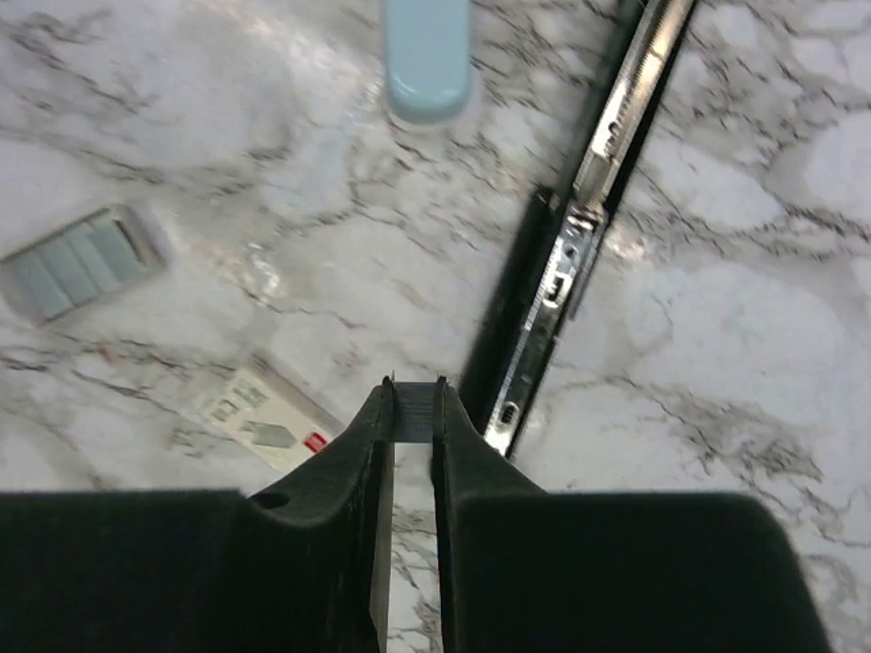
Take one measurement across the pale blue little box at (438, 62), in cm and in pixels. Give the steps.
True size ≈ 2.7 cm
Opposite edges: (384, 64), (469, 62)
Size in the image = √((469 − 384)² + (64 − 62)²) = 85 px
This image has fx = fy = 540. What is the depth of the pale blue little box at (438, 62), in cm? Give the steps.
Distance = focal length × true size ÷ size in the image = 540 × 2.7 ÷ 85 = 17.2 cm
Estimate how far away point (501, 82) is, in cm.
21.3
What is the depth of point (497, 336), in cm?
23.3
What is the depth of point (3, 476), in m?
0.25
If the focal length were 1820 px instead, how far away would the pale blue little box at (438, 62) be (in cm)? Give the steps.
Distance = focal length × true size ÷ size in the image = 1820 × 2.7 ÷ 85 = 57.8 cm
